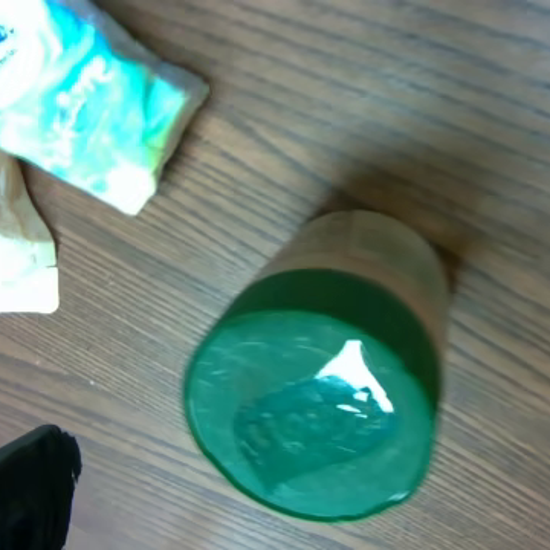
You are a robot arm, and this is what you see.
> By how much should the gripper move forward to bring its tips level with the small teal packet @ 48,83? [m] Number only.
0.092
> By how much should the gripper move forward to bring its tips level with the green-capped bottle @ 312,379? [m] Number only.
0.022
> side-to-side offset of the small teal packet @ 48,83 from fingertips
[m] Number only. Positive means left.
0.088
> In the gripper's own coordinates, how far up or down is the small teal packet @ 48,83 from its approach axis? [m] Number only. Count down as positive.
-0.061
